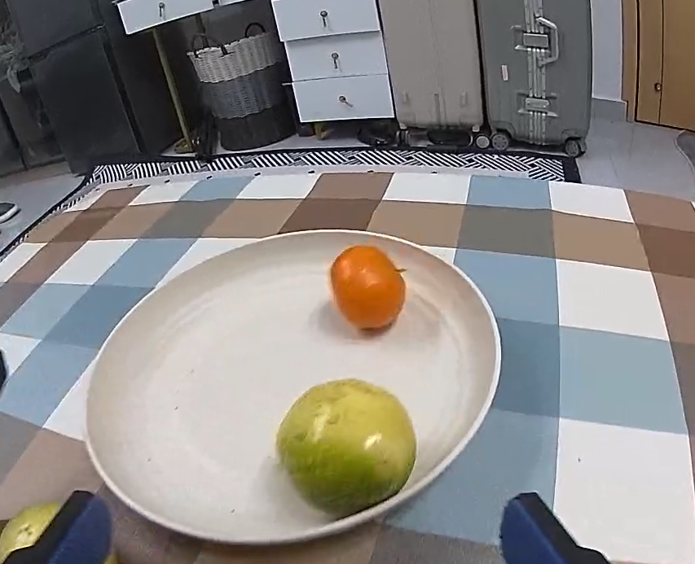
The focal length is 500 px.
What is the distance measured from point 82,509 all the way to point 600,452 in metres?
0.211

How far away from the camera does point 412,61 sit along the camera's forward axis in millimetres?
1684

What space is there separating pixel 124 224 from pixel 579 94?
5.189ft

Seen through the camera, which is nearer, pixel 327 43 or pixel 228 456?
pixel 228 456

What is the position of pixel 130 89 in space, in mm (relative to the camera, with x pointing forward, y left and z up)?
(2016, 953, 918)

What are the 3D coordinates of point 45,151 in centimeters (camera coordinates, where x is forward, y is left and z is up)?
(253.8, 176.7, 85.5)

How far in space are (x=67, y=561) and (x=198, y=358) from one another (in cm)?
21.1

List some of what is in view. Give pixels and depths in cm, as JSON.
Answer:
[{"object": "orange", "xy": [367, 286], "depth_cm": 26.6}, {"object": "cream plate", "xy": [153, 370], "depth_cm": 27.0}, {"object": "yellow-green guava", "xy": [346, 445], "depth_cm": 17.1}]

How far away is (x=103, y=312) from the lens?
0.355 metres

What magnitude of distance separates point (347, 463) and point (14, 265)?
0.474 m

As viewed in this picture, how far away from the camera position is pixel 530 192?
1.348ft

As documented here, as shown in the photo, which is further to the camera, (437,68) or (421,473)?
(437,68)

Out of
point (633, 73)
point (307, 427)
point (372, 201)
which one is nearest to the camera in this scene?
point (307, 427)

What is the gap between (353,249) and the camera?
0.926 ft

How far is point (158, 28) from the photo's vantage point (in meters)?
1.928

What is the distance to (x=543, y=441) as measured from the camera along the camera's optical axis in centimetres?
21.2

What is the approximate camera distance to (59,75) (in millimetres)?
2023

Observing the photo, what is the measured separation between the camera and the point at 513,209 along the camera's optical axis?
388 millimetres
